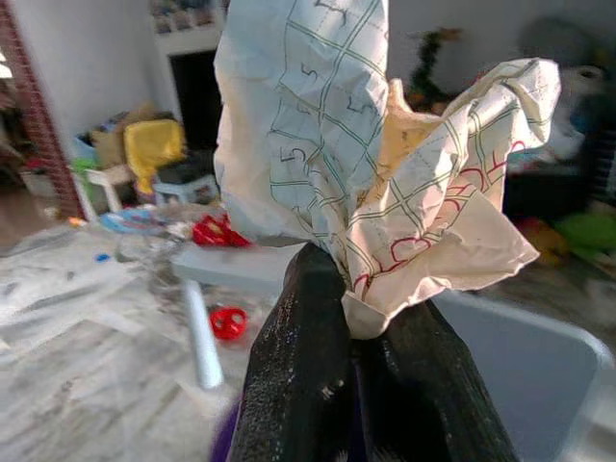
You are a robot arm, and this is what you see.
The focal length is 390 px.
1. Estimate how far from the lens the surface at (330, 276) is. No need to be exact.
Roughly 0.06 m from the viewpoint.
2. Given the surface at (59, 398) and the surface at (328, 149), return the one closer to the camera.
The surface at (328, 149).
3. So which is further, the surface at (81, 400) or the surface at (342, 119)?
The surface at (81, 400), I'd say.
4. What's the depth of the surface at (61, 429) in this frame? No need to be exact.
I'd say 1.11 m.
5. Tell me the distance from the viewpoint to the surface at (421, 174). No need to be exact.
0.07 m, roughly.
6. Estimate the distance that separates the surface at (59, 398) and the surface at (328, 149). No need to be exact.
My estimate is 1.47 m.
